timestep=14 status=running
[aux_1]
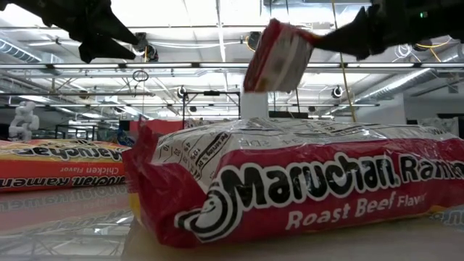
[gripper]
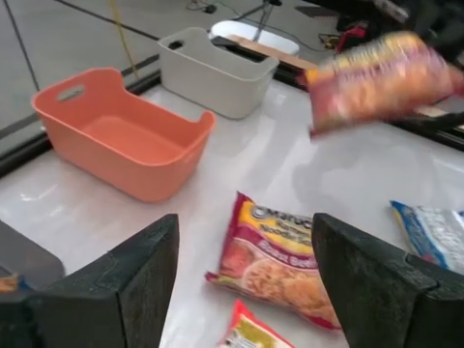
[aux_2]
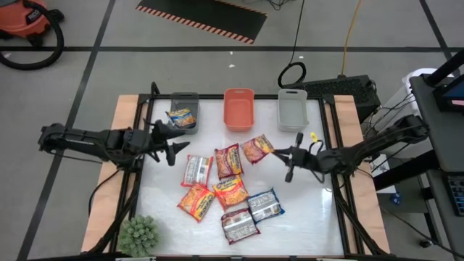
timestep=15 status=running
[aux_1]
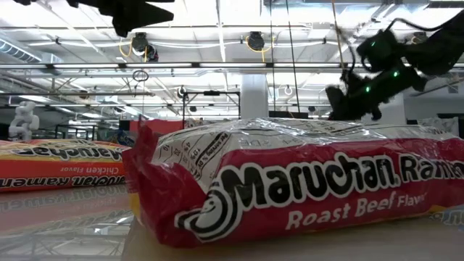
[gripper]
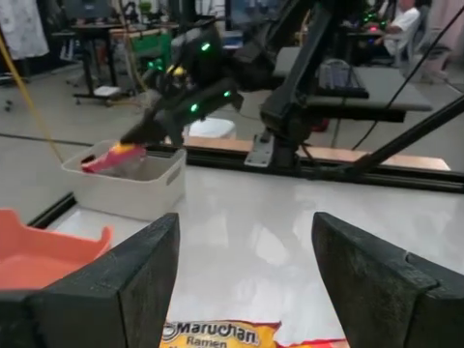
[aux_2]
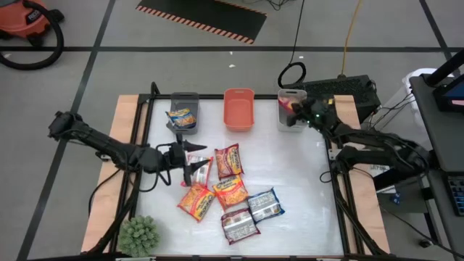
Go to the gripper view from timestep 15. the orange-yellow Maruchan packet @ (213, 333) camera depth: 29.6 centimetres
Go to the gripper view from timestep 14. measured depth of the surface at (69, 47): 243.5 centimetres
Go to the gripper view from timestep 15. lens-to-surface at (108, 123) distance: 354.4 centimetres
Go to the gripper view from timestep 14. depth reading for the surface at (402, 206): 44.8 centimetres
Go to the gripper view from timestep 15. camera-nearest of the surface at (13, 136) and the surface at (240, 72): The surface at (240, 72)
